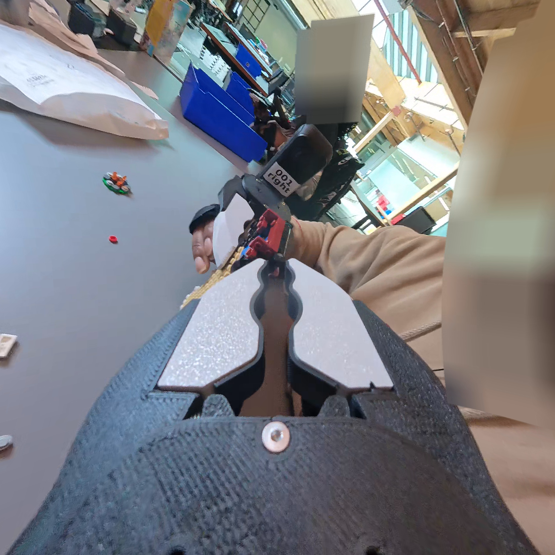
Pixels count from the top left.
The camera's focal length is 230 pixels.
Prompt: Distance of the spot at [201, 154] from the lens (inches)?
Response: 22.6 inches

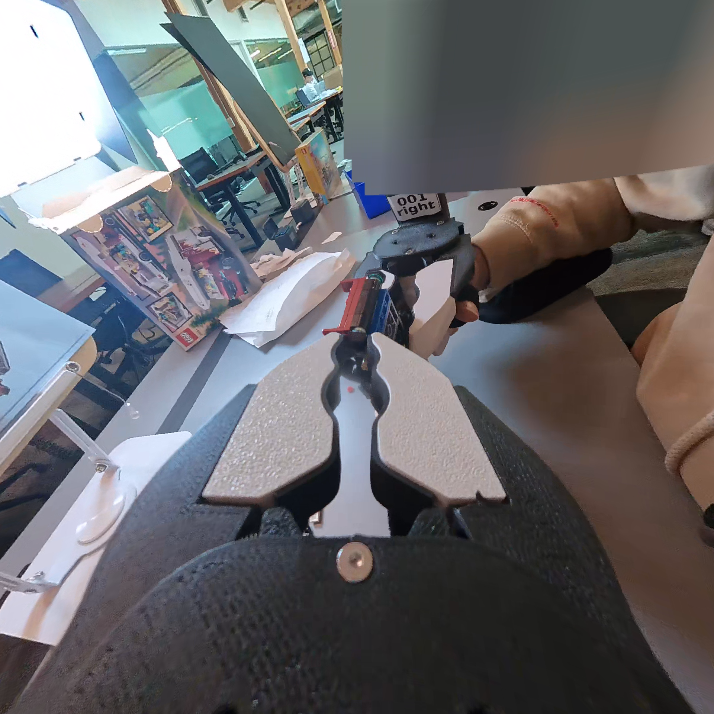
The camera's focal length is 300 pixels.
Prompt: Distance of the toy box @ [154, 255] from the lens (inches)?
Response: 21.1 inches

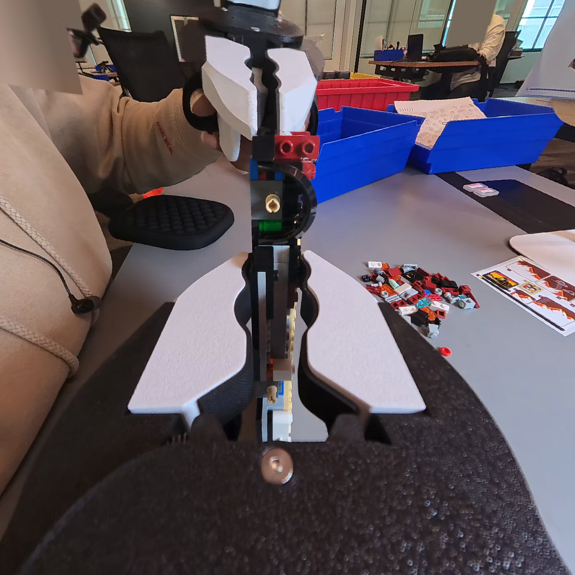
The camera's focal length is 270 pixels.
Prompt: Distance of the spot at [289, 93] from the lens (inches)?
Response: 5.2 inches

